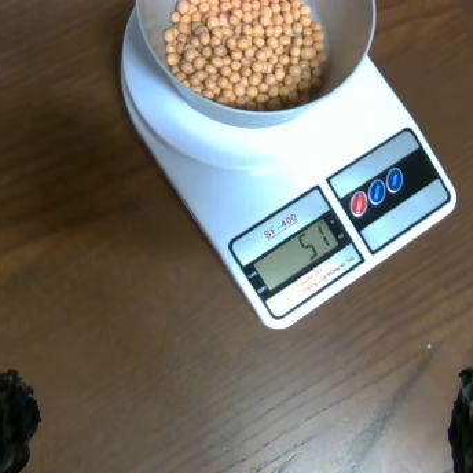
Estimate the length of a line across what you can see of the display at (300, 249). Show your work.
Actual size: about 5.1 cm
Endpoints: (261, 276), (330, 231)
Size in the image = sqrt((330 - 261)^2 + (276 - 231)^2) = 82 px
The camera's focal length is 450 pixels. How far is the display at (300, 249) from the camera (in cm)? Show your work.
Depth = focal length * actual size / size in the image = 450 * 5.1 / 82 = 28.0 cm
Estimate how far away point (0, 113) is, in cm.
28.3
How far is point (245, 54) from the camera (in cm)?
24.8
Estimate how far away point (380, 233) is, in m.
0.279
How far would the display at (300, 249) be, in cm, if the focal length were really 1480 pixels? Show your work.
Depth = focal length * actual size / size in the image = 1480 * 5.1 / 82 = 92.0 cm
